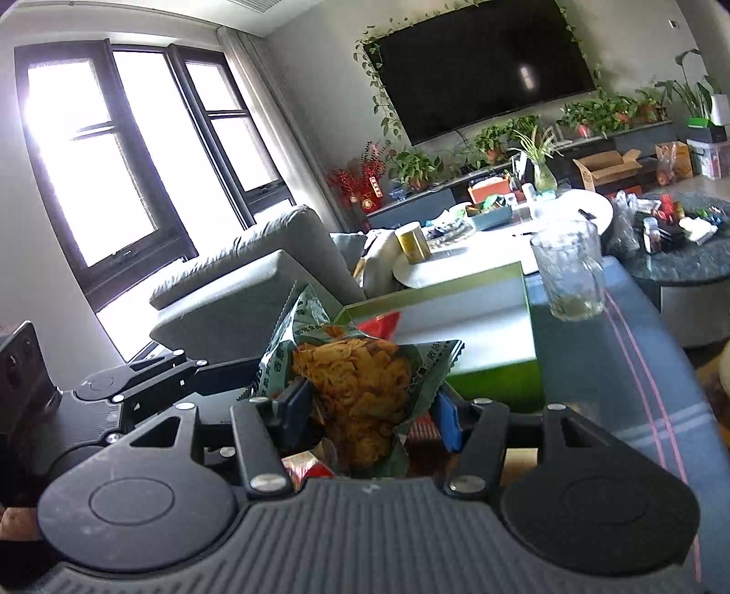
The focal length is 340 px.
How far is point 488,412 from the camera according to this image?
8.9 centimetres

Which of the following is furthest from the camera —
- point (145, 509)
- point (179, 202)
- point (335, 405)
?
point (179, 202)

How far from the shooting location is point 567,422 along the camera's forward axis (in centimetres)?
7.6

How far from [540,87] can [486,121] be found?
534 mm

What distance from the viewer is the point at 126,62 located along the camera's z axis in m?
1.183

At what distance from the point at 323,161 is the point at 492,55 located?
158.8 cm

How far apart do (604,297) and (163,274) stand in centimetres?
156.7

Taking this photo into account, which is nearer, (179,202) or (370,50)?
(179,202)

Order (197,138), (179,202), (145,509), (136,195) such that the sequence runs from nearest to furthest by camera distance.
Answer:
(145,509) → (136,195) → (179,202) → (197,138)

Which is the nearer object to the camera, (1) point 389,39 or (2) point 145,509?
(2) point 145,509

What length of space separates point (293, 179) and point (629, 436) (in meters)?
2.464

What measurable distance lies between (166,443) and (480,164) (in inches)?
97.45

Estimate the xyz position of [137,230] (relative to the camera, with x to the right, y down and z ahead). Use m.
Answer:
(-1.049, -0.331, 1.255)

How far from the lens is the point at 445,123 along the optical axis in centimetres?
221.7

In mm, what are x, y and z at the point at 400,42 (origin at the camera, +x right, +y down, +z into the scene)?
(237, -1918, 1954)

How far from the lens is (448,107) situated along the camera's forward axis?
214.5 centimetres

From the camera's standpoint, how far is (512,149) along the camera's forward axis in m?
2.073

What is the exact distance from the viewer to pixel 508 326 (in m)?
0.401

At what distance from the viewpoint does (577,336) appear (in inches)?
12.61

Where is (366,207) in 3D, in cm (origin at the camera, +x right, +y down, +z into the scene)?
(-1.5, -72.5, 249.5)

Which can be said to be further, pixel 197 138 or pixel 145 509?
pixel 197 138

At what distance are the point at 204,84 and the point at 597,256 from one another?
8.371 ft

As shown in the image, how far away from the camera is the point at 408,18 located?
185.2 centimetres
